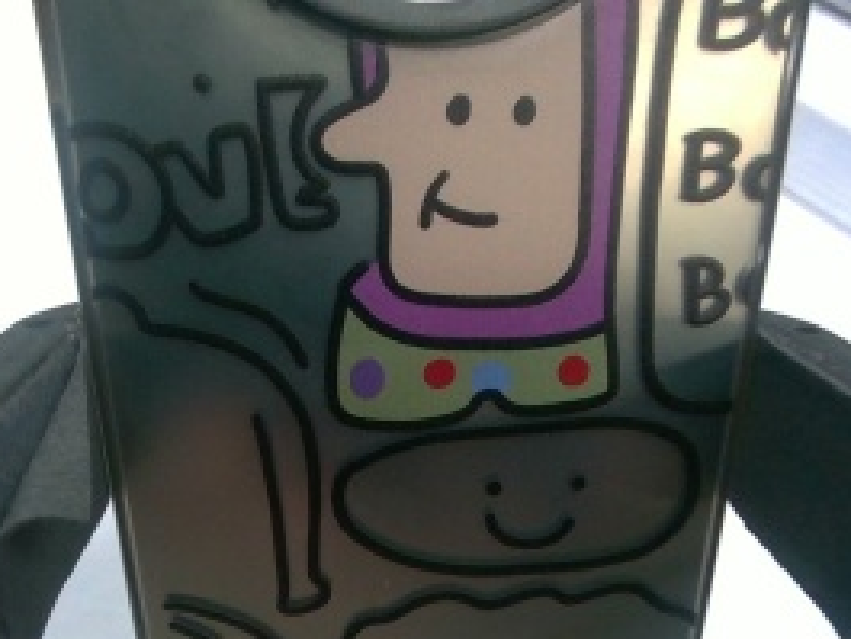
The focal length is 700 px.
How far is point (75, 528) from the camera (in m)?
0.075
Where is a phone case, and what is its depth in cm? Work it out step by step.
Location: (409, 399)
Edges: (97, 385), (736, 385)
Span in the image = 736 − 97 = 639 px
Actual span ≈ 6.8 cm
Distance from the camera = focal length × actual span ÷ span in the image = 700 × 6.8 ÷ 639 = 7.4 cm
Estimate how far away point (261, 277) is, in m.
0.067
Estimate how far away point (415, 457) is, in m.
0.073
